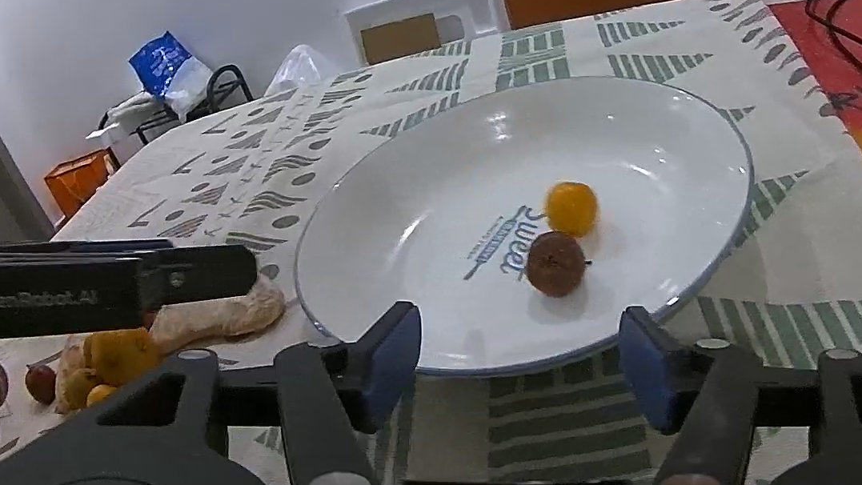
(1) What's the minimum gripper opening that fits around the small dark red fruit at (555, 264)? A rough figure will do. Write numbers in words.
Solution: One inch
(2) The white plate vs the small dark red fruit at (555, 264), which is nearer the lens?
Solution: The small dark red fruit
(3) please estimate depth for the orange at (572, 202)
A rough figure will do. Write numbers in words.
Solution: Ten inches
